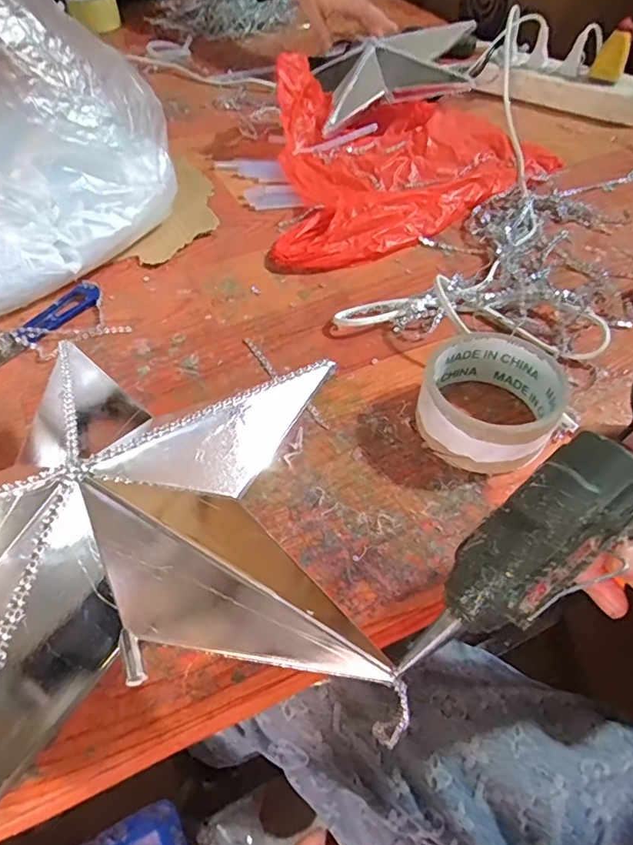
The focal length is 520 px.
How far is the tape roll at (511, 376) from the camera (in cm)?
33.3
